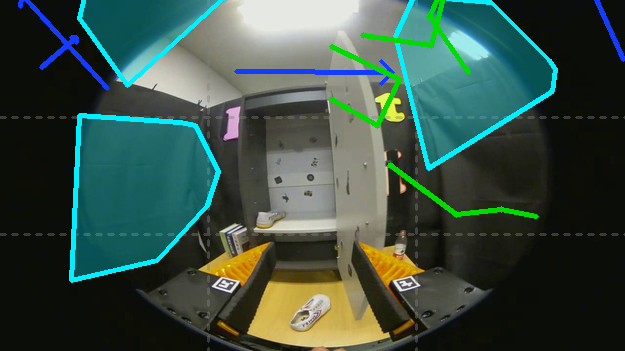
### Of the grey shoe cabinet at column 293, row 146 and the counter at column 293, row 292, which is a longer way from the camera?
grey shoe cabinet

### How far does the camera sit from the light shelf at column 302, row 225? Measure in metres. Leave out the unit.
0.146

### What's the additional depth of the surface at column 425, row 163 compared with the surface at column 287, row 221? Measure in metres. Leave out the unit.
0.027

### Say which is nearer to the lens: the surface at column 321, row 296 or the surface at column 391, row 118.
surface at column 321, row 296

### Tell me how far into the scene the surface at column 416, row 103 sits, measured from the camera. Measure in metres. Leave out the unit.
0.191

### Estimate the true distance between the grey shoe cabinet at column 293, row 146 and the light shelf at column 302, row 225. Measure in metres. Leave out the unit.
0.111

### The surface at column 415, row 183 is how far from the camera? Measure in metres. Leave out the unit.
0.195

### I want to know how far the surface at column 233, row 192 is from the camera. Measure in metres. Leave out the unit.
0.217

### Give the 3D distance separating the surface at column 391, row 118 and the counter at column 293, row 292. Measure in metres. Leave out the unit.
0.278

